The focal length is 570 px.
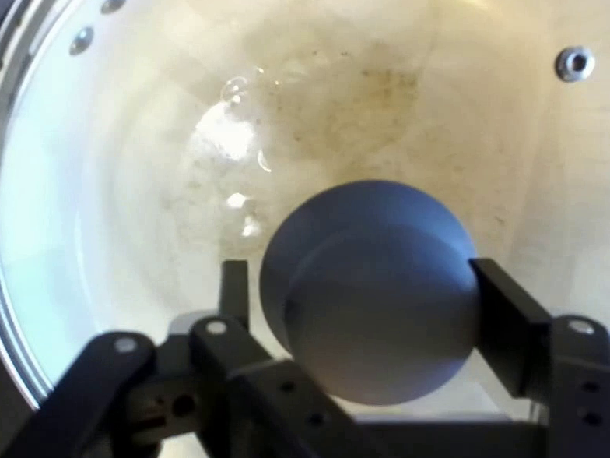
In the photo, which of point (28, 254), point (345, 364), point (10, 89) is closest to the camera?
point (345, 364)

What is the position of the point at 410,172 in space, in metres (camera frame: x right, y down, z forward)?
(0.047, -0.025, 0.262)

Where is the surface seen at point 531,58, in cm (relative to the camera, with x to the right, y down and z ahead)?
(9.2, -7.0, 24.6)

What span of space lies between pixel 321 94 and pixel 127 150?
0.287ft

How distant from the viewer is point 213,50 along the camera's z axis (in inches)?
9.42

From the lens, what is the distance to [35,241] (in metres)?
0.209

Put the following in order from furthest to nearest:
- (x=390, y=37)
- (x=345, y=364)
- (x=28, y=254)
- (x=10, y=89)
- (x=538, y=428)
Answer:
(x=390, y=37), (x=28, y=254), (x=10, y=89), (x=345, y=364), (x=538, y=428)

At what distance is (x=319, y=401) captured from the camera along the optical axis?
92mm

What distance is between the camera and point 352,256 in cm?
14.8

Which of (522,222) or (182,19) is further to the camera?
(522,222)

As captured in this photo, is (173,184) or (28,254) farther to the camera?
(173,184)

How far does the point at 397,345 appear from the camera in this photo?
0.489ft

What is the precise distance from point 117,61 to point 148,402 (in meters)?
0.152

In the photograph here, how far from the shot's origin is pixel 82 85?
207mm

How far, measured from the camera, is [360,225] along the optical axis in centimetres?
15.2

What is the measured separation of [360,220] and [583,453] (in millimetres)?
83

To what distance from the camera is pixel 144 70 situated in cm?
23.0

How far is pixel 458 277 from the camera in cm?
14.9

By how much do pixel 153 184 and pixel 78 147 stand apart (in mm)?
42

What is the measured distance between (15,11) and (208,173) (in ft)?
0.353

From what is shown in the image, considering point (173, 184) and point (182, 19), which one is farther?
point (173, 184)

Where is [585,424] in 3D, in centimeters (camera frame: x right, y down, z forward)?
(4.2, 2.9, 8.9)

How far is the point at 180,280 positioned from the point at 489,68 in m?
0.166
